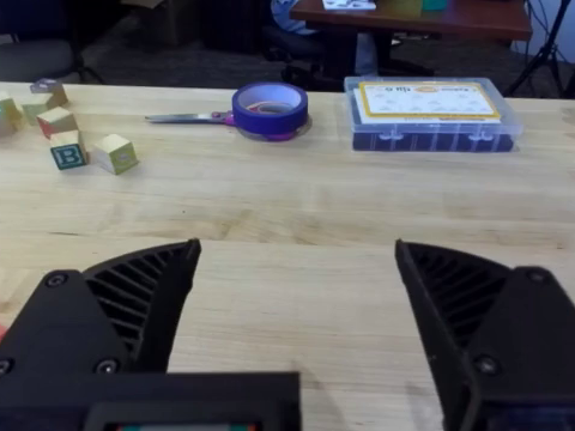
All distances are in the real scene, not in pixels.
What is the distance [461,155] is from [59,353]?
0.49 metres

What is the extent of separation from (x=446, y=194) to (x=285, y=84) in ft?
0.83

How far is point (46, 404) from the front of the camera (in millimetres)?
97

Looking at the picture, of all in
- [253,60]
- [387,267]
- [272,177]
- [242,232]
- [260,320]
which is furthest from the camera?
[253,60]

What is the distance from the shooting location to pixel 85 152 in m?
0.50

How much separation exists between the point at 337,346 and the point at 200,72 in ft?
7.46

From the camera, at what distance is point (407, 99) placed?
533 mm

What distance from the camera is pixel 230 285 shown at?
365 millimetres

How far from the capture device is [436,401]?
0.29 metres

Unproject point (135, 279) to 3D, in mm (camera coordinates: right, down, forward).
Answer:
(-52, 22, 152)

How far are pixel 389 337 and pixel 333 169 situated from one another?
21.6cm

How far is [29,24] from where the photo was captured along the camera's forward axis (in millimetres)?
1663

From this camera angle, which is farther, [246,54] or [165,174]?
[246,54]

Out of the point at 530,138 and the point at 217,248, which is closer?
the point at 217,248

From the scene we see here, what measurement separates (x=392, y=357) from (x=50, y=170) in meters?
0.41

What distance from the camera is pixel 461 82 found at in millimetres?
573

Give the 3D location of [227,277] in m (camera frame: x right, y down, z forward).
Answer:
(-0.051, 0.052, 0.371)

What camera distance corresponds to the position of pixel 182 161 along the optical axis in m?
0.50

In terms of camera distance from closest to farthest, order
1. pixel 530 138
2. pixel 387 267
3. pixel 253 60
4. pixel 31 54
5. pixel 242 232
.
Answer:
pixel 387 267 < pixel 242 232 < pixel 530 138 < pixel 31 54 < pixel 253 60

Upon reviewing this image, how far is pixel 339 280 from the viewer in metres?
0.37

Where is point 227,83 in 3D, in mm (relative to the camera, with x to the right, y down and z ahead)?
(-312, -685, 2260)

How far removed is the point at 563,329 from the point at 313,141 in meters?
0.44

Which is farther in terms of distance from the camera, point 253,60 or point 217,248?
point 253,60
